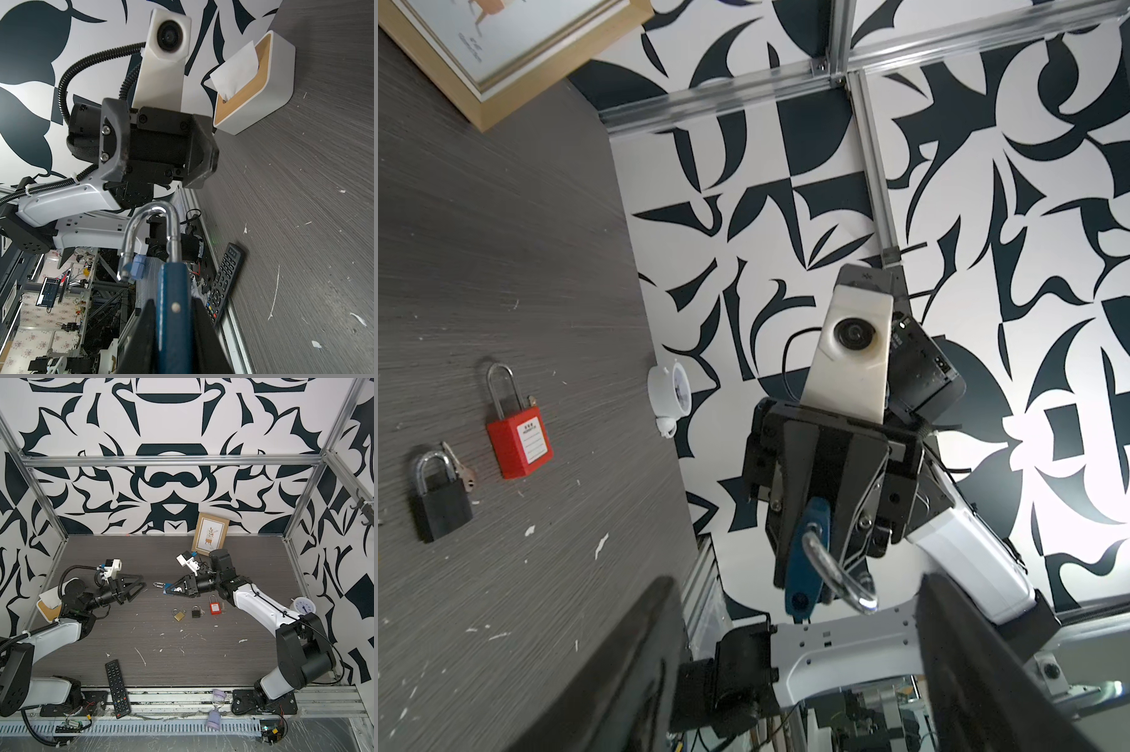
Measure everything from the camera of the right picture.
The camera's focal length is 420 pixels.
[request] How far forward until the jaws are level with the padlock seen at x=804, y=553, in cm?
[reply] 5.4
